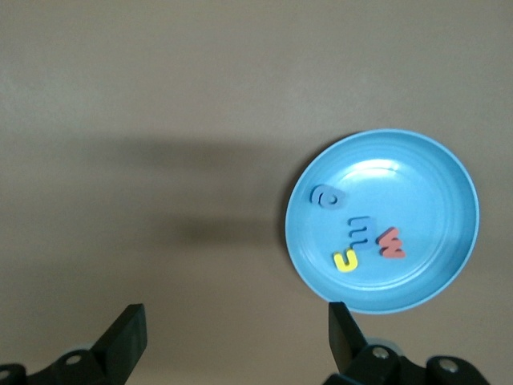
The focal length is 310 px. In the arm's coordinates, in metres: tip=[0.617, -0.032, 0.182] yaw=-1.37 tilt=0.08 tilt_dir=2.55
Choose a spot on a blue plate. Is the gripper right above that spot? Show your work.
Blue plate: pixel (383, 204)
Spot straight below the gripper: (256, 218)
Error right in the picture ≈ 0.136 m
Error up in the picture ≈ 0.016 m
Picture right, in the arm's axes = (cos(yaw), sin(yaw)) = (cos(-1.37), sin(-1.37)) = (0.199, -0.980)
Picture up, in the arm's axes = (-sin(yaw), cos(yaw)) = (0.980, 0.199)
Move = error right × picture right + error up × picture up = 0.136 × (0.199, -0.980) + 0.016 × (0.980, 0.199) = (0.043, -0.130) m
New position = tip + move = (0.617, -0.032) + (0.043, -0.130) = (0.660, -0.162) m
Distance to move = √(0.043² + (-0.130)²) = 0.137 m
Lined up (within 0.02 m)? 0.137 ≥ 0.02, so no
